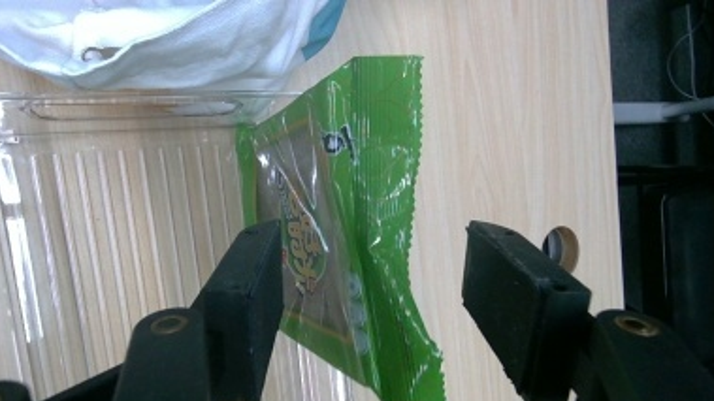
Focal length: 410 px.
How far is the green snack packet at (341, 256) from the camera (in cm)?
14.3
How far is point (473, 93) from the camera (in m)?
0.320
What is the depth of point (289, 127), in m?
0.164
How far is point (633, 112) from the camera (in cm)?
130.4
